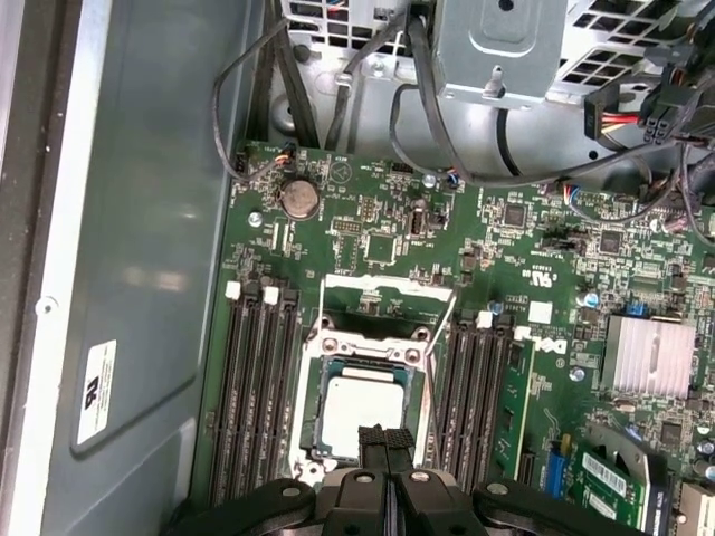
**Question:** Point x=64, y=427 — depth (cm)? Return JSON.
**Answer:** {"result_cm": 12.5}

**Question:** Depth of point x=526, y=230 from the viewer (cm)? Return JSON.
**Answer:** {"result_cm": 25.4}

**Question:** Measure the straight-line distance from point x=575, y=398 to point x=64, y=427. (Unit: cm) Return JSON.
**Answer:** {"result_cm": 24.9}

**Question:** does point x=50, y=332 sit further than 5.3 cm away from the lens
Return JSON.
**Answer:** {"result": true}

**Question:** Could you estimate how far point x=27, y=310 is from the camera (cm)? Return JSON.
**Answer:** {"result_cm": 10.1}

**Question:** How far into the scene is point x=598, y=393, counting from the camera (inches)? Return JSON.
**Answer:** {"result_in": 10.0}

